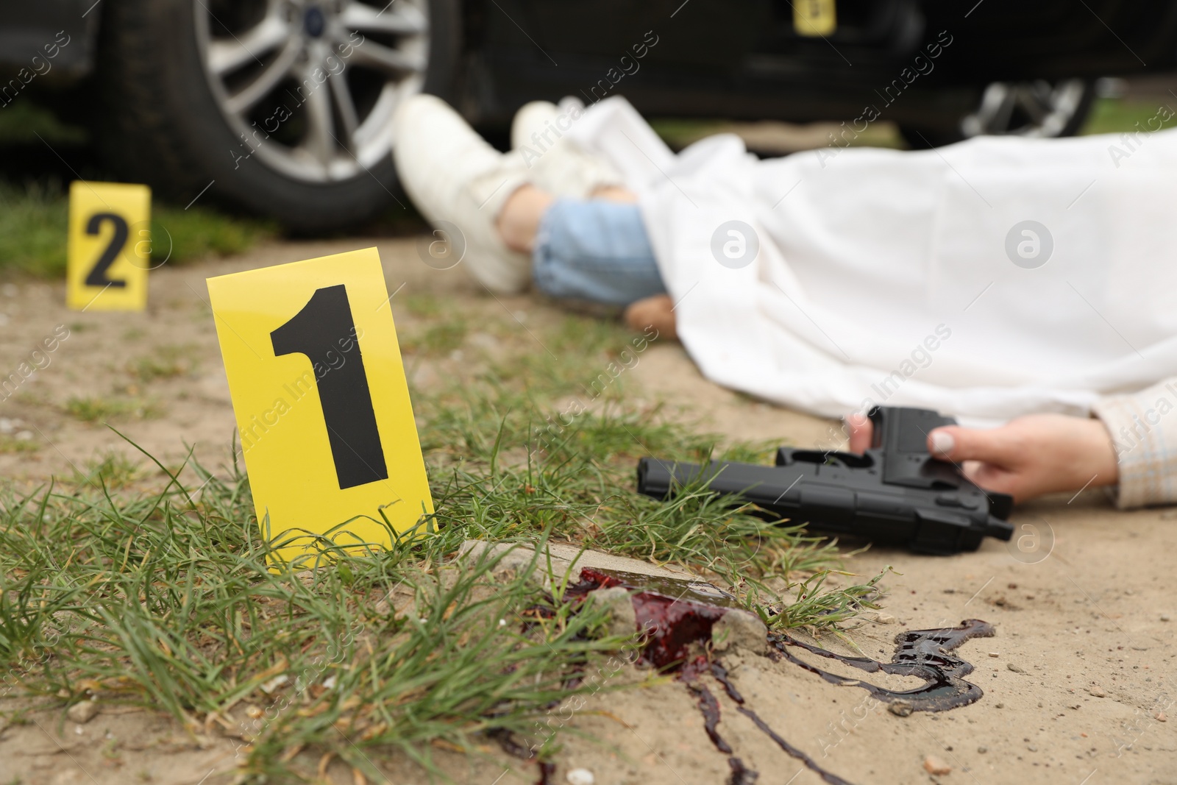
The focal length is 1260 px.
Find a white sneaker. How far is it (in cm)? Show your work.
Position in the image: (460, 186)
Endpoints: (411, 96), (519, 290)
Size in the image = √((519 − 411)² + (290 − 96)²) = 222 px
Actual size ≈ 19.7 cm
Distance from the camera = focal length × actual size / size in the image = 1260 × 19.7 / 222 = 111.8 cm
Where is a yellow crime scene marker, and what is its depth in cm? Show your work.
Position in the image: (321, 402)
Endpoints: (291, 263), (354, 543)
Size in the image = √((354 − 291)² + (543 − 263)²) = 287 px
Actual size ≈ 14.0 cm
Distance from the camera = focal length × actual size / size in the image = 1260 × 14.0 / 287 = 61.5 cm
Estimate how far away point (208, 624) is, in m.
0.58
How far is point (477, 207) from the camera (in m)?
1.09
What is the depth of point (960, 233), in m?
0.89
